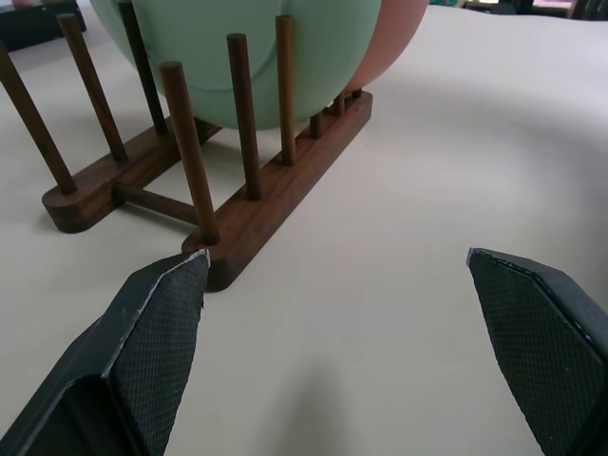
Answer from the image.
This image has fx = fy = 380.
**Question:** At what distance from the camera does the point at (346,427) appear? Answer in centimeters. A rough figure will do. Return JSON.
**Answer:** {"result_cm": 14}

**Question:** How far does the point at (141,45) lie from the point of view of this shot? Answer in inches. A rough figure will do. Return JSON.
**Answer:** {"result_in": 9}

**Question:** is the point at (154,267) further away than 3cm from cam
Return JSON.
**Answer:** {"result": true}

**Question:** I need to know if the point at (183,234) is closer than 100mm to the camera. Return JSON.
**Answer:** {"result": false}

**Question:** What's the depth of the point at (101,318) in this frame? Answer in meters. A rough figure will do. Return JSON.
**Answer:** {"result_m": 0.06}

